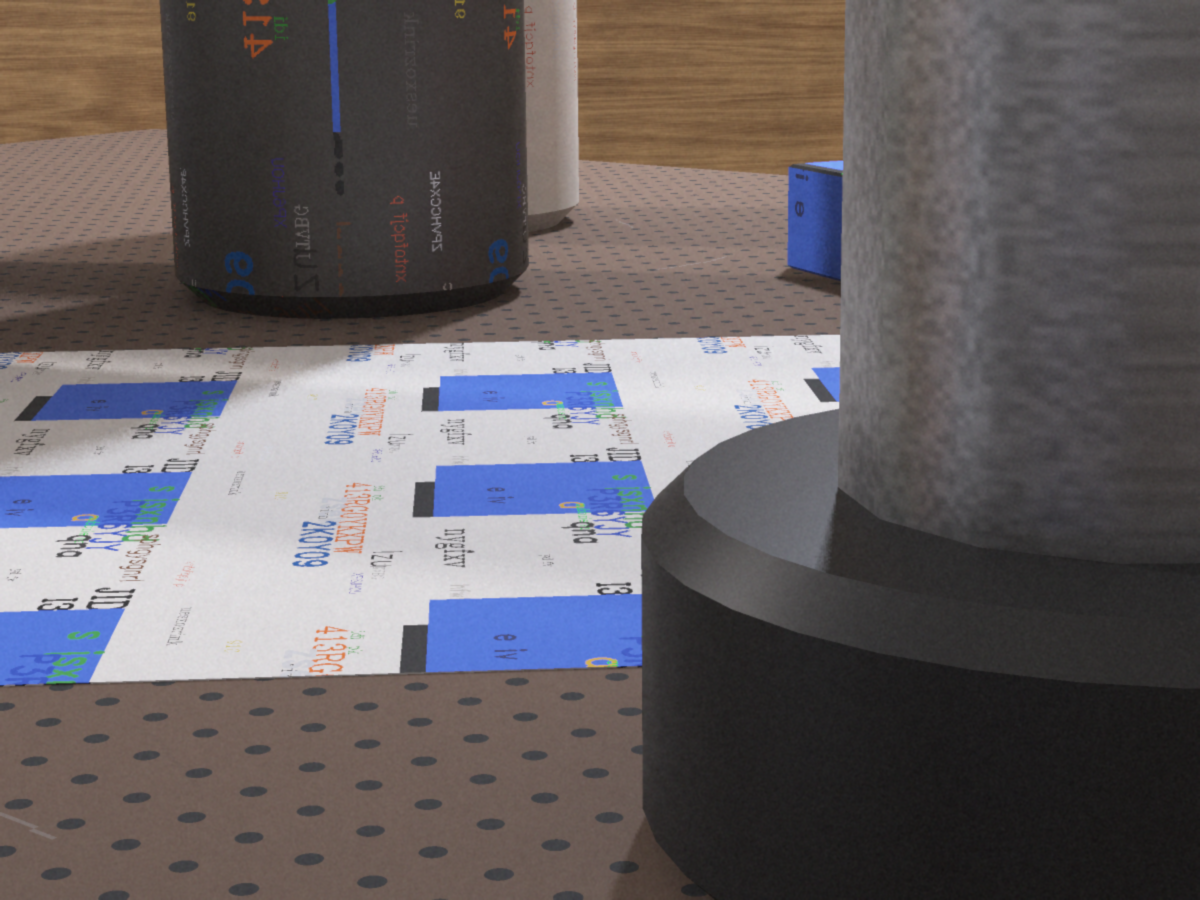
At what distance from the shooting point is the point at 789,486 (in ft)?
0.673

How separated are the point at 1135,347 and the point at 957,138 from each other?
22 mm

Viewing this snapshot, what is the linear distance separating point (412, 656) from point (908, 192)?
105mm

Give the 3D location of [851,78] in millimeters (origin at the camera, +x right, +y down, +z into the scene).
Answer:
(22, -33, 194)

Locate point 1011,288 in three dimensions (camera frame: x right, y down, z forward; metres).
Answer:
(0.034, -0.013, 0.178)

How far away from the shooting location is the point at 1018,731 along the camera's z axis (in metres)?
0.166

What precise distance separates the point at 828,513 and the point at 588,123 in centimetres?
266.6

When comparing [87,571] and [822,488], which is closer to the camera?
[822,488]

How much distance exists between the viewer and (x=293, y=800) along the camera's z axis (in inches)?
8.77

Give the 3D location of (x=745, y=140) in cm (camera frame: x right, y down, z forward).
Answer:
(19.0, -40.5, 286.0)

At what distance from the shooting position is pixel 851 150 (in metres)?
0.195

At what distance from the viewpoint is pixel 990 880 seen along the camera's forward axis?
17.0 centimetres

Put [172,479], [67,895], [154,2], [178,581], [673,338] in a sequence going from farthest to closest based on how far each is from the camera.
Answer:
[154,2] → [673,338] → [172,479] → [178,581] → [67,895]

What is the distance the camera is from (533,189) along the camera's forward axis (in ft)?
2.038

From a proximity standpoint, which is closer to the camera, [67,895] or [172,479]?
[67,895]

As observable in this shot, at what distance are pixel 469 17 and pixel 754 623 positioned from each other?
12.97 inches

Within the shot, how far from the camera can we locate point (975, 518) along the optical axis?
0.605ft

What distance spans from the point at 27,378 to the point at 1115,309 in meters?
0.300

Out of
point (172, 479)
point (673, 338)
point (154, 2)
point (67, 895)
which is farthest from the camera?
point (154, 2)

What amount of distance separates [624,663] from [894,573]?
89 mm

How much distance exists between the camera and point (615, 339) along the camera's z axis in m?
0.467

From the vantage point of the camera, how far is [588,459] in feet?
1.187
